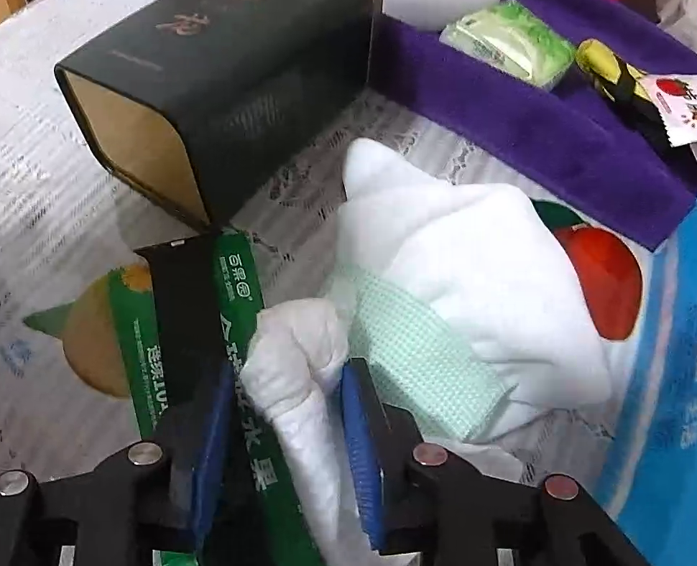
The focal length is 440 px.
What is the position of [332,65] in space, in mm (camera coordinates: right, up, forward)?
(-5, 87, 164)

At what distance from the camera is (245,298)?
0.455 feet

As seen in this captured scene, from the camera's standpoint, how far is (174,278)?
0.14m

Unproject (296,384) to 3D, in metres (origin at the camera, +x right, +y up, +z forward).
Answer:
(-0.013, -0.026, 0.110)

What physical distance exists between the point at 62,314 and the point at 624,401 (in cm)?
21.5

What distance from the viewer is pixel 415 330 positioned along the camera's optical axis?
4.87 inches

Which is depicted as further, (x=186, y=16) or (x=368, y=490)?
(x=186, y=16)

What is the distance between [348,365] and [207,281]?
57 mm

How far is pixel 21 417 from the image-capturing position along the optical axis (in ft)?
0.39

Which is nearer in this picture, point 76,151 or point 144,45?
point 144,45

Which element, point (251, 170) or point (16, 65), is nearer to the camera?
point (251, 170)

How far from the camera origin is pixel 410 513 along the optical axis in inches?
2.81

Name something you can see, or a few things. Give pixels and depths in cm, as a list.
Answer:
- dark green box (236, 72): 12.2 cm
- white towel (465, 273): 12.5 cm
- purple towel (530, 93): 16.4 cm
- green wipes pack (509, 43): 19.0 cm
- small yellow pouch (609, 65): 19.8 cm
- green packet (240, 275): 14.3 cm

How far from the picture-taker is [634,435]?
0.388 ft

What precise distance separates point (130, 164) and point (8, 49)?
0.23m

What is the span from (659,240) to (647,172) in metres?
0.03

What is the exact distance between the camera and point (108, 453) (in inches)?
4.66

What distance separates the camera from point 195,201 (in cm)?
14.5
